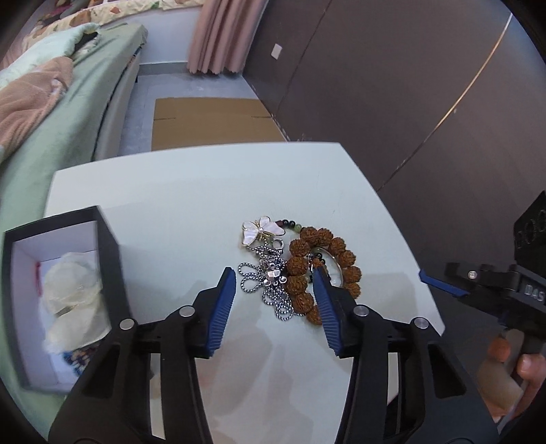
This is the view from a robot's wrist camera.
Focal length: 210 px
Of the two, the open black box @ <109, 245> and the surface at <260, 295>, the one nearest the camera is the open black box @ <109, 245>.
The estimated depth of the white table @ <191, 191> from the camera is 20 cm.
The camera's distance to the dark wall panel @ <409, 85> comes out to 46 cm.
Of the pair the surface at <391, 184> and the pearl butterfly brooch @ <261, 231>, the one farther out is the surface at <391, 184>.
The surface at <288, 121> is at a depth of 105 cm.
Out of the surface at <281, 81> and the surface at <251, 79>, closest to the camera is the surface at <281, 81>.
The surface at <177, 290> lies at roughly 15 cm from the camera.
